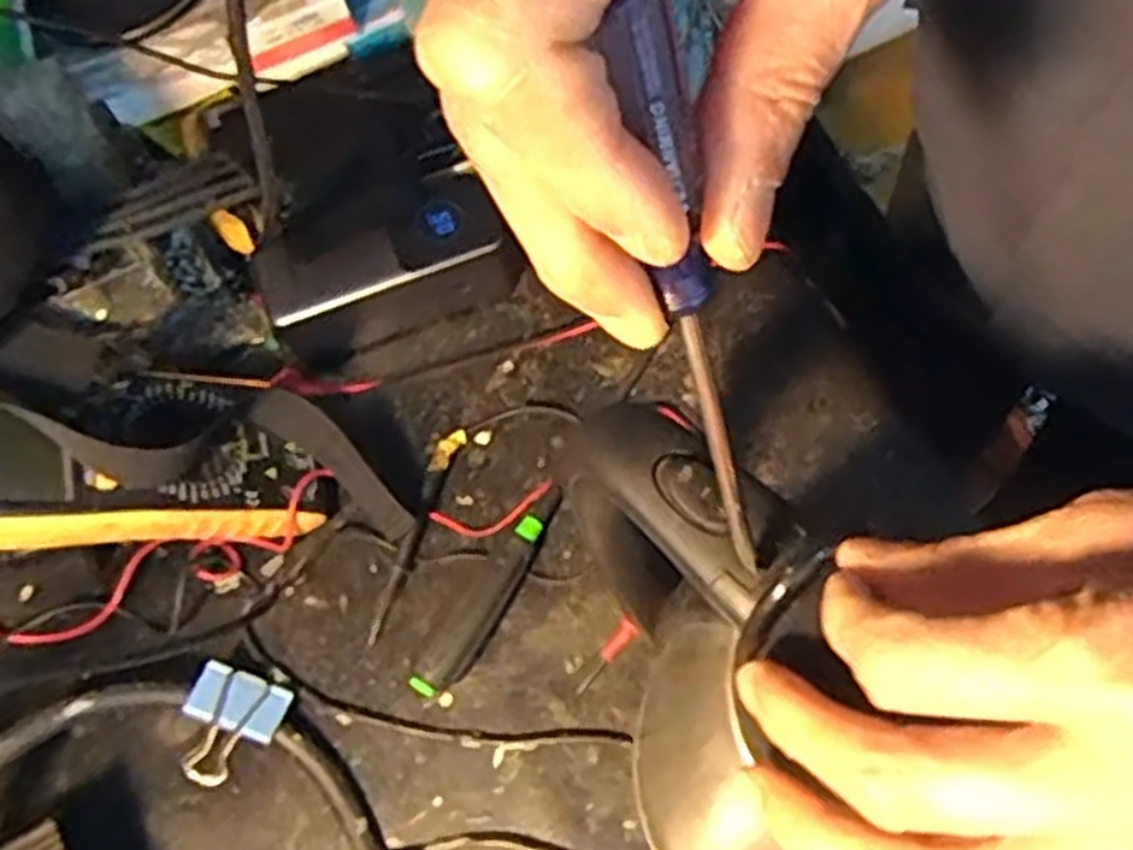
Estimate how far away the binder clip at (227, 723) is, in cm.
45.4
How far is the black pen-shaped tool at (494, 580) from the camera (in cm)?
48.0
